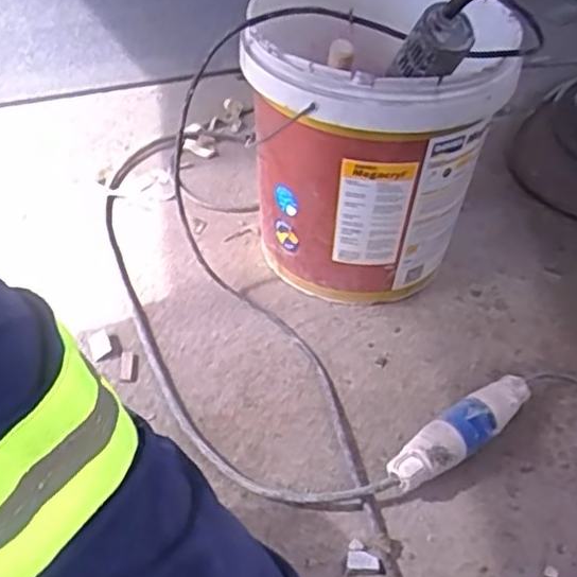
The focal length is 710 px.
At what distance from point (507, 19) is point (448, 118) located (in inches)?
7.65

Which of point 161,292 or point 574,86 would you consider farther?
point 574,86

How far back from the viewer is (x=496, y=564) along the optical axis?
662mm

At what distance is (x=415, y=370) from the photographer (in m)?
0.84

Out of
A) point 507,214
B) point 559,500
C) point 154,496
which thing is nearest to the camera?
point 154,496

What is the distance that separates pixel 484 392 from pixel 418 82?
331 mm

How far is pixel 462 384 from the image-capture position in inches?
32.17

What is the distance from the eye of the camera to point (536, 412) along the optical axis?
0.80 meters

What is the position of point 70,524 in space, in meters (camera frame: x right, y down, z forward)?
(-0.069, 0.075, 0.222)

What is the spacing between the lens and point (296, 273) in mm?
910

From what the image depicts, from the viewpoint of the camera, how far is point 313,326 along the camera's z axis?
0.87 metres

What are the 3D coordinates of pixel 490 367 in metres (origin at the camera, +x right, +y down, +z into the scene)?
(0.236, 0.093, 0.835)

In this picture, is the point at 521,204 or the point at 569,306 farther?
the point at 521,204

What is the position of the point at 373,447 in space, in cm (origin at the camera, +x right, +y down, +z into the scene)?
(9.0, 16.8, 75.2)

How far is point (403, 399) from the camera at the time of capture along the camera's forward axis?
2.656 feet

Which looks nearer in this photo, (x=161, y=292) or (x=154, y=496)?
(x=154, y=496)

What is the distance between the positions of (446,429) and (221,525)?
48.8 cm

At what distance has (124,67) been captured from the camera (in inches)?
50.40

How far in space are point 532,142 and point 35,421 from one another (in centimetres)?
113.2

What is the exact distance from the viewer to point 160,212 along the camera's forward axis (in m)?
1.03

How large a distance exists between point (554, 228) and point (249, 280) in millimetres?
459

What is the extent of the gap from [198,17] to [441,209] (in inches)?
28.17

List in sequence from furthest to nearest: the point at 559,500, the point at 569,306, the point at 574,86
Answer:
1. the point at 574,86
2. the point at 569,306
3. the point at 559,500
